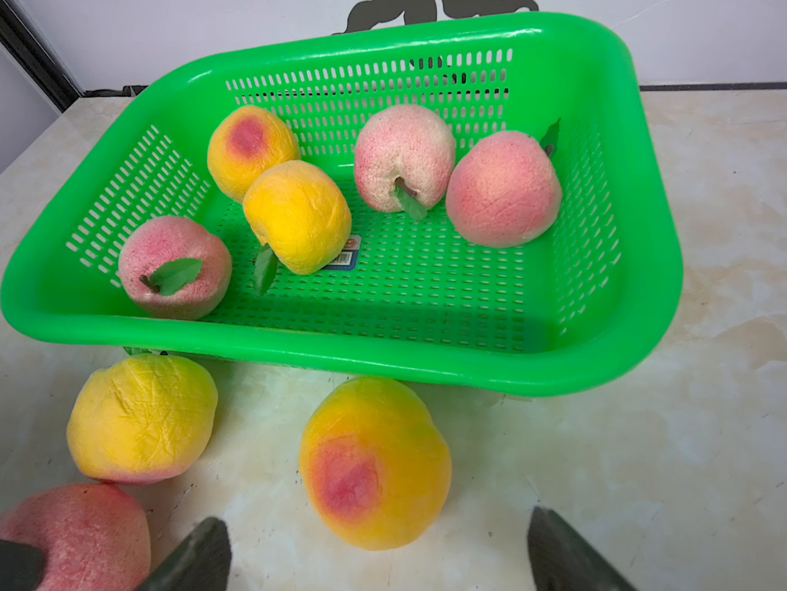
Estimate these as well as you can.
[INFO] the green basket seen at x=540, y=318 L/R of the gripper: right
[INFO] the pink peach seen at x=506, y=187 vertical misalignment, end effector frame (millimetres; count down as positive): -48
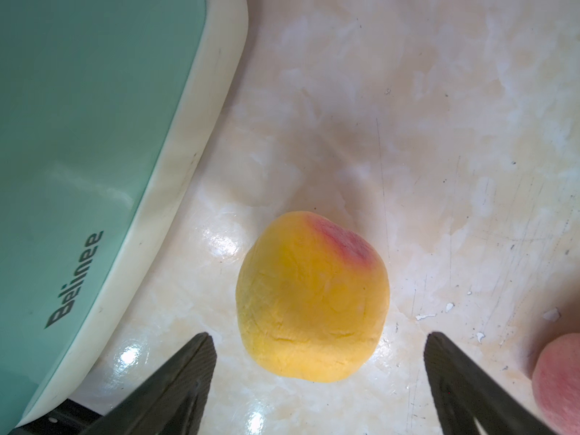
[INFO] the wrinkled yellow-orange peach seen at x=312, y=287 vertical misalignment, end effector frame (millimetres; positive means down): -19
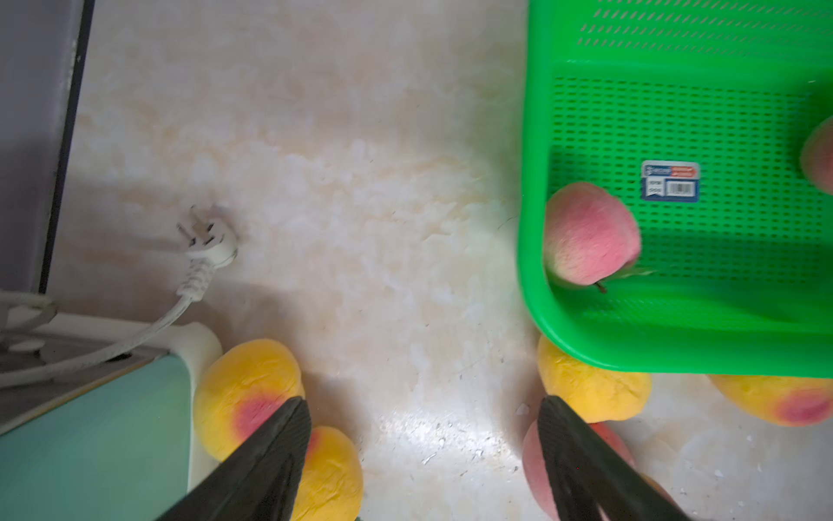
[INFO] the green basket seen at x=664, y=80 vertical misalignment, end effector frame (millimetres; positive means down): -98
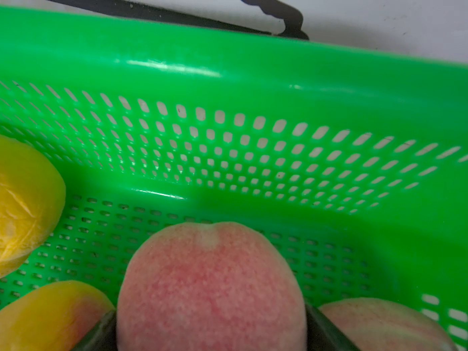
[INFO] the green basket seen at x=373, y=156 vertical misalignment, end effector frame (millimetres; use signs: + is down): -60
